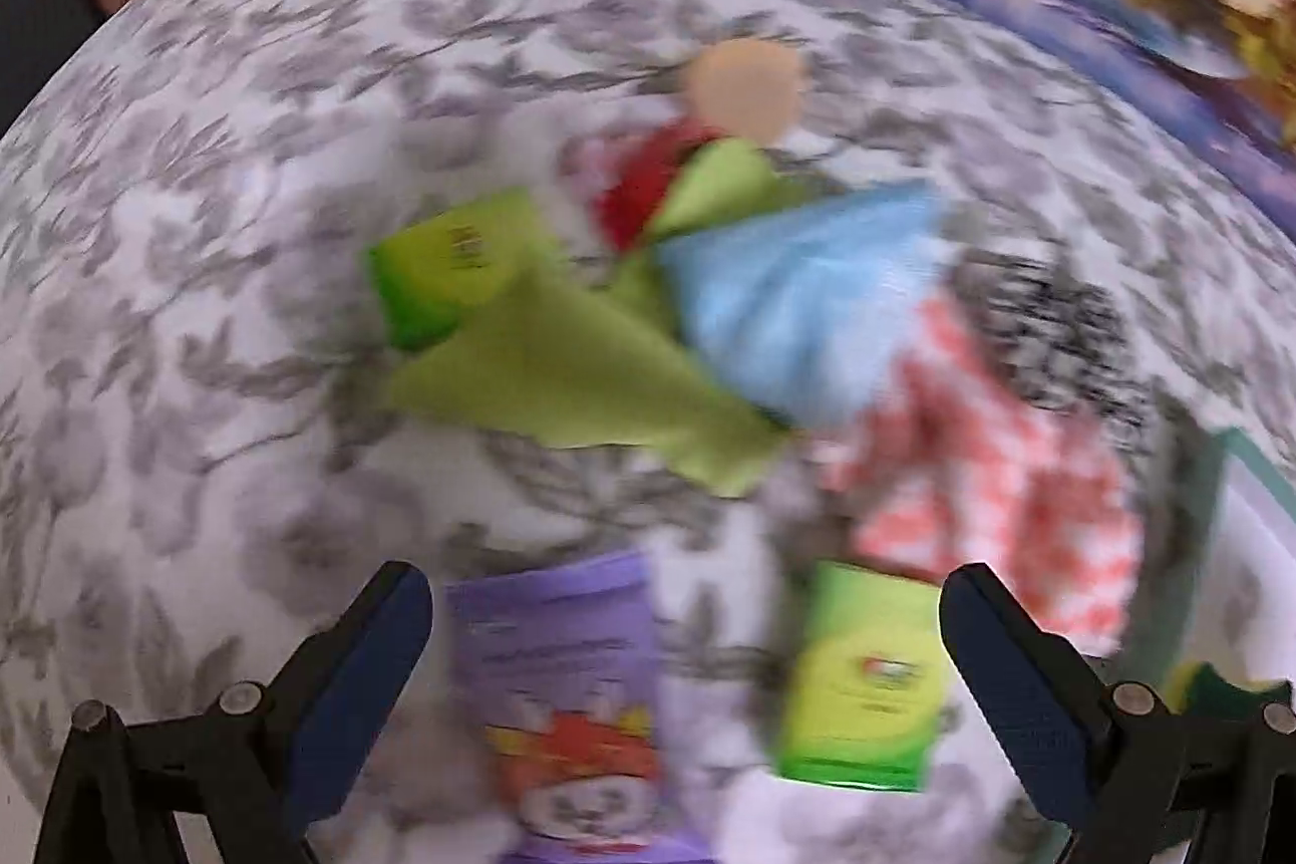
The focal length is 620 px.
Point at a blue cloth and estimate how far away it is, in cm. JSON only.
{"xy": [805, 305], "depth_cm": 15.3}
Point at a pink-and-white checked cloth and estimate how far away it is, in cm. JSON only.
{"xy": [996, 496], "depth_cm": 15.5}
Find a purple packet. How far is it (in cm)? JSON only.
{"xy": [578, 718], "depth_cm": 14.3}
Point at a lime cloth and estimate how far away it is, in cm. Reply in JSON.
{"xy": [575, 376], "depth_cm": 18.0}
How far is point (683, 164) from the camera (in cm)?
19.7
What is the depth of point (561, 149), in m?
0.233
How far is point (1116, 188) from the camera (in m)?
0.267
